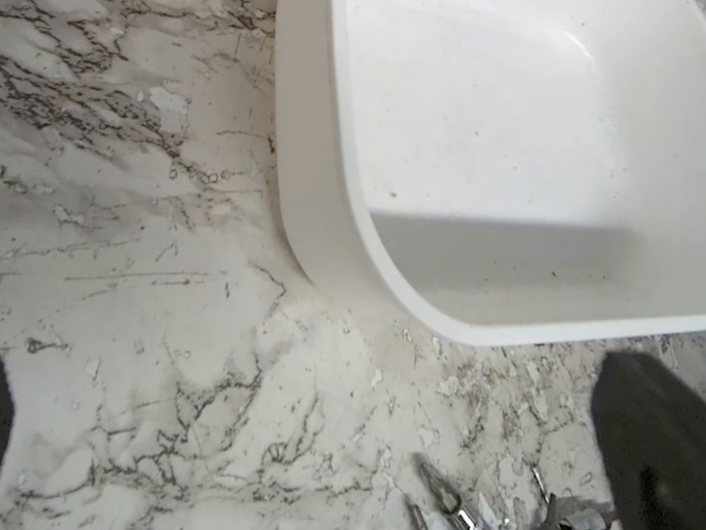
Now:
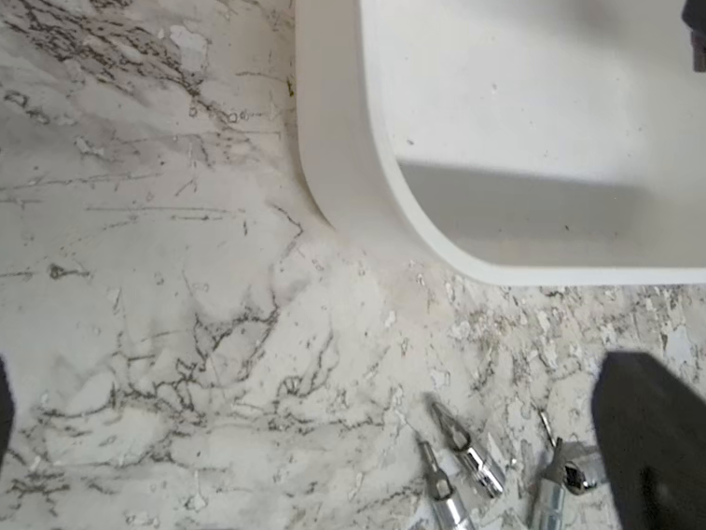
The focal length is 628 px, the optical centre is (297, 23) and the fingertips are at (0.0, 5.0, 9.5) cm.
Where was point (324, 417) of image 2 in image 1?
[310, 484]
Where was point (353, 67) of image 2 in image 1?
[329, 129]
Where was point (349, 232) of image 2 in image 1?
[331, 290]
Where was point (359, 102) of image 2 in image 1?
[335, 156]
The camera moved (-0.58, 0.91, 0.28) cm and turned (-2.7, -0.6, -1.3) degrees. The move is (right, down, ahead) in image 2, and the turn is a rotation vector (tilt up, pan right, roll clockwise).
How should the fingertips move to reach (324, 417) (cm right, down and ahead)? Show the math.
In image 1: (310, 484)
Lens distortion: small, but non-square pixels can throw off triangulation
Estimated depth ≈ 21.4 cm
Right of the camera ≈ 0.9 cm
Down from the camera ≈ 12.6 cm
Offset = (right, down, depth) − fingertips = (0.9, 12.6, 21.4) − (0.0, 5.0, 9.5) = (0.9, 7.6, 11.9) cm
Is that point where the fingertips would close? no
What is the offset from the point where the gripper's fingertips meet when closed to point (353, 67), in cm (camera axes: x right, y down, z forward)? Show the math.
In image 1: (329, 129)
Lens distortion: small, but non-square pixels can throw off triangulation
Estimated depth ≈ 18.7 cm
Right of the camera = (x − centre x) × depth / focal length = (353 − 297) × 18.7 / 628 = 1.7 cm
Down from the camera = (y − centre y) × depth / focal length = (67 − 23) × 18.7 / 628 = 1.3 cm
Offset = (right, down, depth) − fingertips = (1.7, 1.3, 18.7) − (0.0, 5.0, 9.5) = (1.7, -3.7, 9.2) cm
Is that point where the fingertips would close? no
